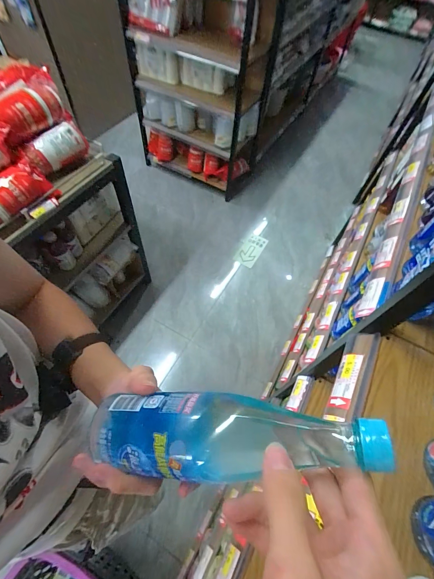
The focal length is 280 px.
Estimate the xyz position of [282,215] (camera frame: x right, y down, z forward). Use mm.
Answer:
(496, -561, 2150)

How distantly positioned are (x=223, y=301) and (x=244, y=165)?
1025mm

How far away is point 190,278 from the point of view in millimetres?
1852

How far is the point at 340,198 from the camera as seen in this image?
247.5 cm

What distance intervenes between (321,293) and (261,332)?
50.6cm

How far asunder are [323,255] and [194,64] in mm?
1314

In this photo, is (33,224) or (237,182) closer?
(33,224)

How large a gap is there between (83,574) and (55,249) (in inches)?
38.22

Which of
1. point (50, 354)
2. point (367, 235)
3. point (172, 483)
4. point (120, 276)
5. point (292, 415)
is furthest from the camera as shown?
point (120, 276)

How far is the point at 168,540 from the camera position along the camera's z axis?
114.9cm

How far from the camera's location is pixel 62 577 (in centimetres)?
83.3

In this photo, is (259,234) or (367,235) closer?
(367,235)

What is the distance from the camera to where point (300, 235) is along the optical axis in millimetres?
2041

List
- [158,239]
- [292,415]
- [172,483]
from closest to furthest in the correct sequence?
[292,415] < [172,483] < [158,239]

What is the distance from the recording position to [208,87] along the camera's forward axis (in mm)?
1504

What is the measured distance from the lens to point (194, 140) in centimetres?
178.8

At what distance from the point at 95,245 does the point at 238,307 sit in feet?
2.926

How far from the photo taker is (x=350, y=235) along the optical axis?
1457 millimetres

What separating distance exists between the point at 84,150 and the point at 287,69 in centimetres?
193.9

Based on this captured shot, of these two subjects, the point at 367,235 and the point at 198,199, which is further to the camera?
the point at 198,199

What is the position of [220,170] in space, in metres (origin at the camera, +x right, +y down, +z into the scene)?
(0.022, -0.814, 1.941)

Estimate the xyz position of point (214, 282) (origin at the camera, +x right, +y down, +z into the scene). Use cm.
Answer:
(-1.8, -4.4, 182.8)

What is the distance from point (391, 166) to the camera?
1242mm
